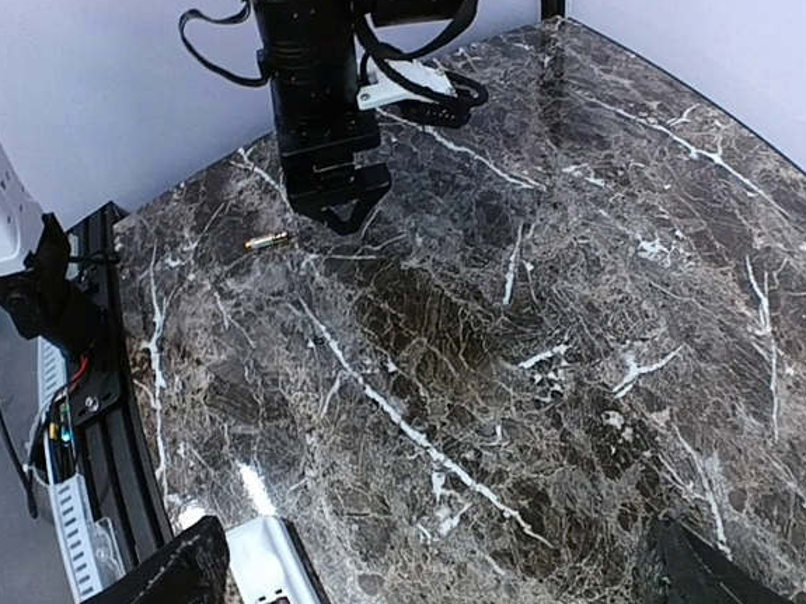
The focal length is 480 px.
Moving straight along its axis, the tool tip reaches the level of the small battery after thirty-seven centimetres.
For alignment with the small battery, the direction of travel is left.
